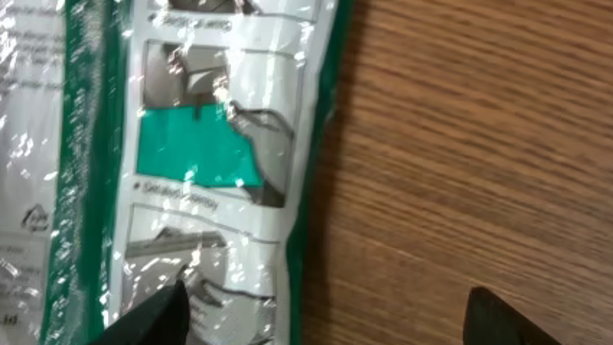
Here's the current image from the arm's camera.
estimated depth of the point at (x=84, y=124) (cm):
13.6
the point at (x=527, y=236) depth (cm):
12.7
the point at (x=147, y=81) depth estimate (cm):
12.9
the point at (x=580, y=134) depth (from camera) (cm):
12.0
